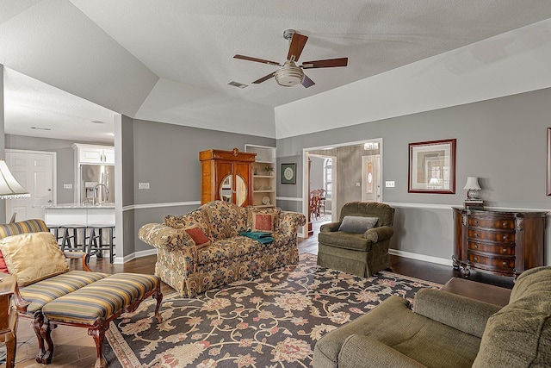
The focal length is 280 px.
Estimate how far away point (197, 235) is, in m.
3.50
